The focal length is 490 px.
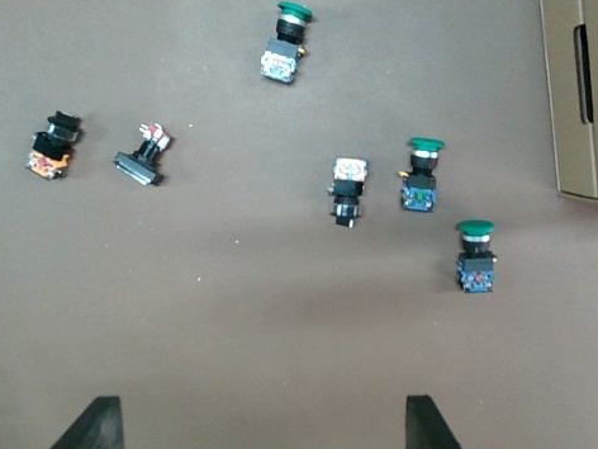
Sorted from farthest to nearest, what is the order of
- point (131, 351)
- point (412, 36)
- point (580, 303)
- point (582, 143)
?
point (131, 351) > point (580, 303) > point (412, 36) > point (582, 143)

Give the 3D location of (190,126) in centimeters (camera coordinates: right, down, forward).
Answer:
(-12.5, -11.3, 56.5)

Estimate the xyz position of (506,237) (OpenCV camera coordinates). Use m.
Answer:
(0.237, 0.015, 0.562)

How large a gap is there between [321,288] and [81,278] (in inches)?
11.77

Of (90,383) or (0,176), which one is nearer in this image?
(0,176)

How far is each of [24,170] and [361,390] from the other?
49.2 cm

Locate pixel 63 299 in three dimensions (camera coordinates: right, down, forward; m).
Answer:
(-0.298, 0.096, 0.614)

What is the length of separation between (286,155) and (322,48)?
0.122 meters

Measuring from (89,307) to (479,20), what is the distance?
566 millimetres

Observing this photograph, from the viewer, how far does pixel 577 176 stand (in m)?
0.501

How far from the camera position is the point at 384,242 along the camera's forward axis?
0.573 meters

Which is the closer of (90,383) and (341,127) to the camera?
(341,127)

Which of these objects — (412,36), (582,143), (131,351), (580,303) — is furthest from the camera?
(131,351)

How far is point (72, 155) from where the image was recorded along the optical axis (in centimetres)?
58.0

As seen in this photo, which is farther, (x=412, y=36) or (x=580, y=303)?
(x=580, y=303)

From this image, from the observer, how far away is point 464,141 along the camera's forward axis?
54.7cm

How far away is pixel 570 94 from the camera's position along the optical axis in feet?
1.599

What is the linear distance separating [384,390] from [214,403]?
0.217 meters

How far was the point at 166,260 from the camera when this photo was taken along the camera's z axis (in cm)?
59.5

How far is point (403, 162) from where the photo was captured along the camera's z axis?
0.555 meters

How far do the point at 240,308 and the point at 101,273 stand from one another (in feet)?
0.583

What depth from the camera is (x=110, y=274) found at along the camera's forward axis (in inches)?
23.77

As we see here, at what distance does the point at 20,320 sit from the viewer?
62.4 centimetres
